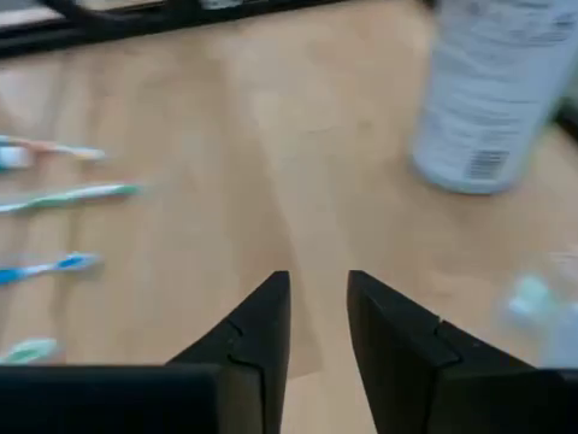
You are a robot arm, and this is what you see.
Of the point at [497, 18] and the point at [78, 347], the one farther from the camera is the point at [78, 347].
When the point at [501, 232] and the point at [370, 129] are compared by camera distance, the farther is the point at [370, 129].
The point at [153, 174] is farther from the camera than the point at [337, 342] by 12.2cm.
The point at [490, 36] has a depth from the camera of 25.2cm.
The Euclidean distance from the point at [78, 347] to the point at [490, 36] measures 35.6cm.
